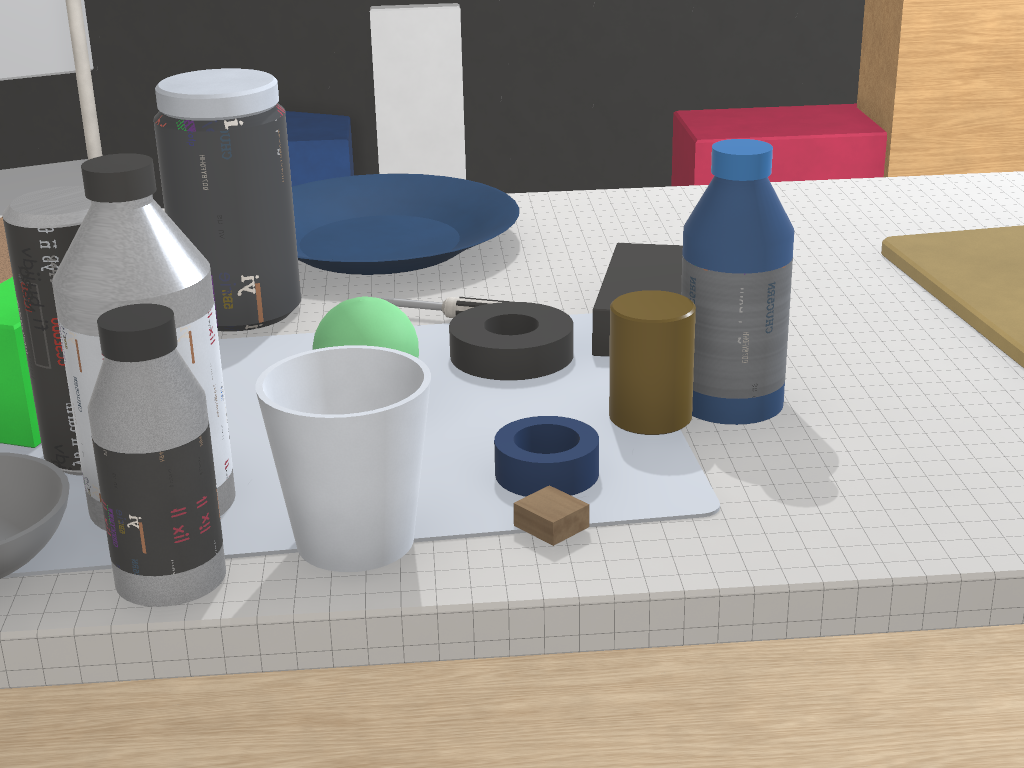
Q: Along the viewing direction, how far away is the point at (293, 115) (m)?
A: 3.664
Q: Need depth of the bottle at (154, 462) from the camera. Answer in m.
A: 0.588
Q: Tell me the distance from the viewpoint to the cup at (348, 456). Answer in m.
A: 0.605
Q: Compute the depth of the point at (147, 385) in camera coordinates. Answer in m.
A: 0.581
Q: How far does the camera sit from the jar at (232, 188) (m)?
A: 0.853
